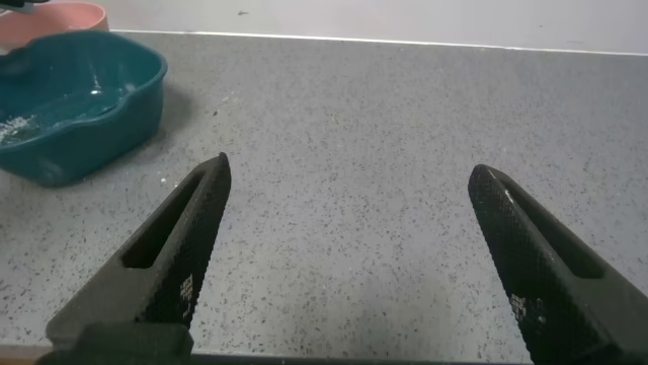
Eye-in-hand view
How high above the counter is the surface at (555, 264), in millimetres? 195
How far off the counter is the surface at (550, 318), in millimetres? 187
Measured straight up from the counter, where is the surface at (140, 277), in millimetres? 195
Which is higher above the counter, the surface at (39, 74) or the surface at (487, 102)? surface at (39, 74)
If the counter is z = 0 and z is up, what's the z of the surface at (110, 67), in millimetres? 43
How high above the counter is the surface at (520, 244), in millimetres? 188
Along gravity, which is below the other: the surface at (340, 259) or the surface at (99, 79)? surface at (340, 259)
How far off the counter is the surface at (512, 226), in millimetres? 188
